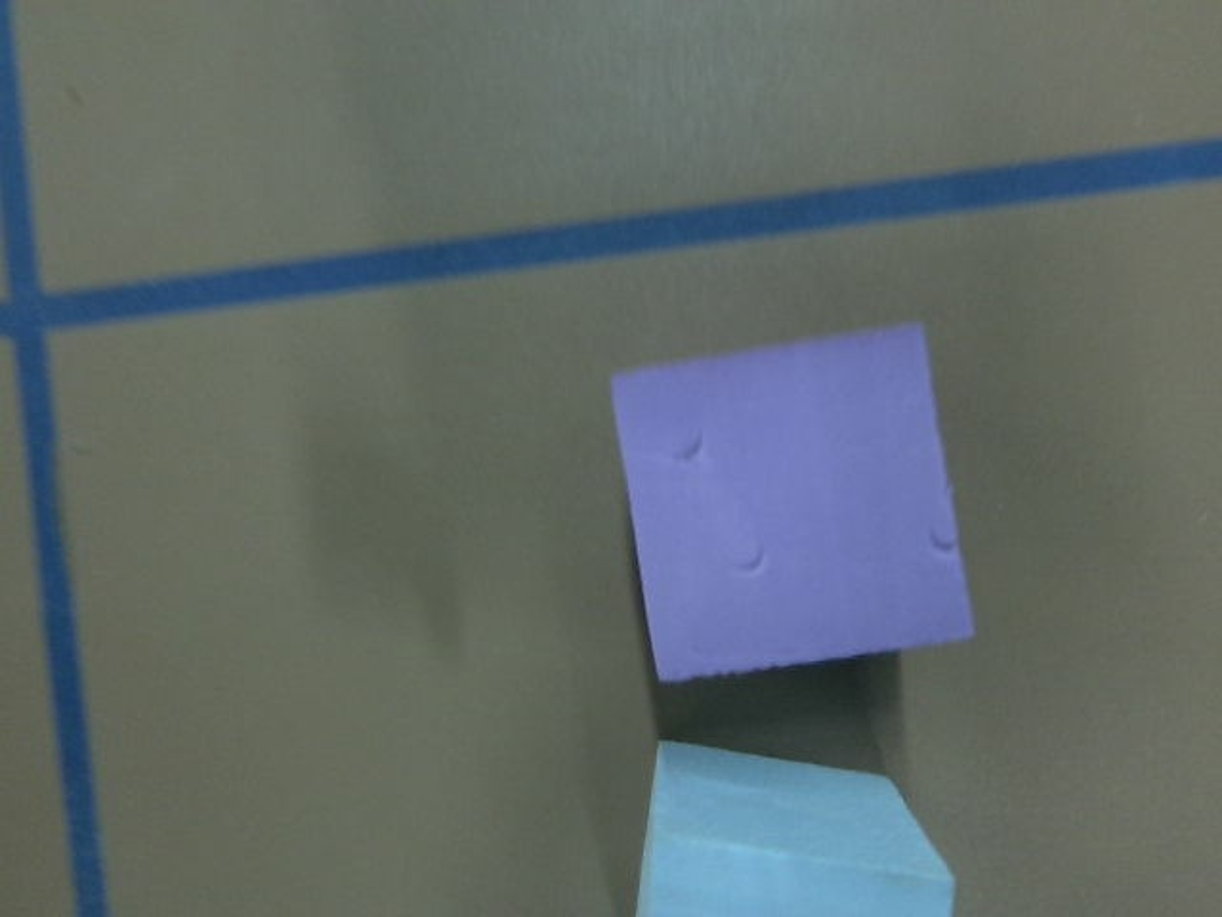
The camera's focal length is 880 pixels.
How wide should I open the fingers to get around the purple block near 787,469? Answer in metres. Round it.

0.06 metres.

